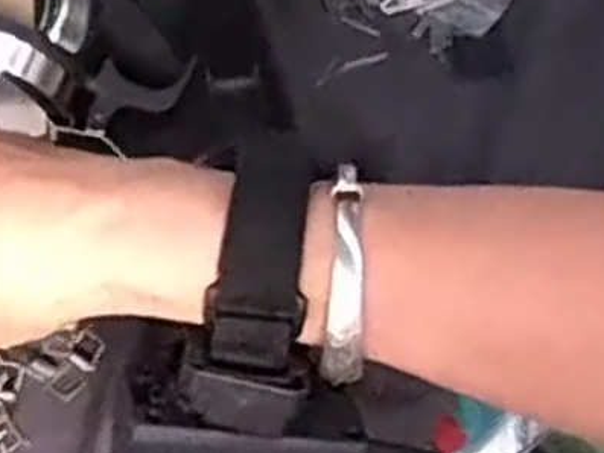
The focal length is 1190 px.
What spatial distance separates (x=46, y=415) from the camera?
0.405m

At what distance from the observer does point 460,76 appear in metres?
0.494

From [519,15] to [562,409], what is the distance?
0.232 m

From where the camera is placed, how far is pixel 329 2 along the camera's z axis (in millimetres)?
529

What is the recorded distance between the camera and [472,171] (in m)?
0.457

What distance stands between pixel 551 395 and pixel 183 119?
0.595 feet

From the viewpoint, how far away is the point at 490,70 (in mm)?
491

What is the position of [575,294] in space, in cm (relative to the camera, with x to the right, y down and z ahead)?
(7.4, 1.8, 32.4)

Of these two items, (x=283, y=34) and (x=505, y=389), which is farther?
(x=283, y=34)

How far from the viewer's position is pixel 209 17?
47.1 centimetres

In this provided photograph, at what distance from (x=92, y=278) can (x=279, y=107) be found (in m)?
0.160

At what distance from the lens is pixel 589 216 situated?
33.4 centimetres

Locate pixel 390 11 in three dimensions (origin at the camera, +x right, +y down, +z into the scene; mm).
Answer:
(39, -96, 527)

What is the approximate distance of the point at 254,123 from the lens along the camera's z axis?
1.461 feet

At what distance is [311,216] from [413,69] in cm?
18.9

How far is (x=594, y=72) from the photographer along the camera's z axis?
51.3cm

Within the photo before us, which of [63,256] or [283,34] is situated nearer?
[63,256]

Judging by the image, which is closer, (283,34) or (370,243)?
(370,243)

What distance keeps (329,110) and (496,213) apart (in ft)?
0.518

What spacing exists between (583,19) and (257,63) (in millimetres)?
143

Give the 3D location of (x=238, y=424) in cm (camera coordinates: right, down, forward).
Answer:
(-1.7, 5.4, 33.1)
